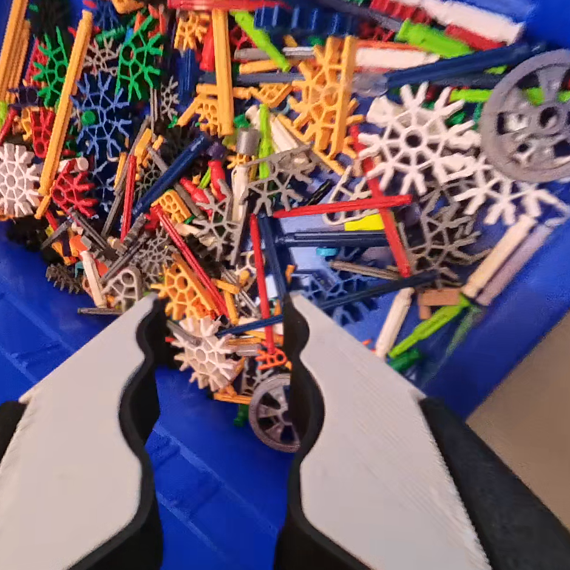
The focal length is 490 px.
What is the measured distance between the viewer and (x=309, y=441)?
9.6 cm

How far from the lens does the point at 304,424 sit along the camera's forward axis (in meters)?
0.102

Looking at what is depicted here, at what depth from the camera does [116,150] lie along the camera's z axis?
9.61 inches

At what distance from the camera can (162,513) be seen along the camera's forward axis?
16.7 cm

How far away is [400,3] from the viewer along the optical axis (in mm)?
194

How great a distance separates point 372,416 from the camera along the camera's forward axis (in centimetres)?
9.0

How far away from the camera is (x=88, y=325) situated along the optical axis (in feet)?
0.781
